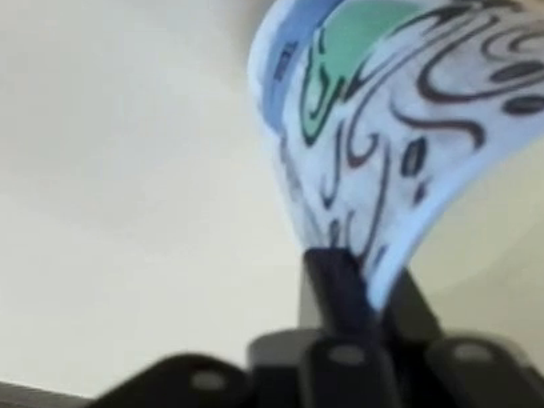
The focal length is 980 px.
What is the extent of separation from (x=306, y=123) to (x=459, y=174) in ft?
0.190

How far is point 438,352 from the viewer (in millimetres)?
131

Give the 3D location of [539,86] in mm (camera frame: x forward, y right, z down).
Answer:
(152, 40, -18)

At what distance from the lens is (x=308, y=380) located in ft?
0.402

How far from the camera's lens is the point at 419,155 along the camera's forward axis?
0.153 meters

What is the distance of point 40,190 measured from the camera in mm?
250

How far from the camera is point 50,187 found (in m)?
0.251

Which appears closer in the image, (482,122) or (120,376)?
(482,122)

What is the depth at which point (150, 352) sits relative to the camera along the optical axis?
29.1 cm

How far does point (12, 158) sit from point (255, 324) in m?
0.099

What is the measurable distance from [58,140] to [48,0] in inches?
1.45

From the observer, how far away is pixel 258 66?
24.3 cm

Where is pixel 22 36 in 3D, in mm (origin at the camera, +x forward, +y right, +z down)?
(229, -60, -40)

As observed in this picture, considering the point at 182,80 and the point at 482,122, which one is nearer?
the point at 482,122

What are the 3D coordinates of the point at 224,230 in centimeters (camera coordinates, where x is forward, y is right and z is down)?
(28.1, -1.4, 0.7)

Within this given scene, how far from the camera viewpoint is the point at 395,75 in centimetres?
17.5

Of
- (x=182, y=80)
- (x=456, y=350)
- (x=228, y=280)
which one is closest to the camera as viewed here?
(x=456, y=350)

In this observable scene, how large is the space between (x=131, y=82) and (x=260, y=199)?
5.6cm

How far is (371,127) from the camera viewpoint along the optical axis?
0.553 feet

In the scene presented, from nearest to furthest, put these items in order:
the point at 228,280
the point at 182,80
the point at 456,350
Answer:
the point at 456,350 → the point at 182,80 → the point at 228,280

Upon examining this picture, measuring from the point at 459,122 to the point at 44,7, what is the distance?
0.382 feet

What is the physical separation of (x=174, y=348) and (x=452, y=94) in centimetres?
16.0

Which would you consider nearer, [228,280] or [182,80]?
[182,80]
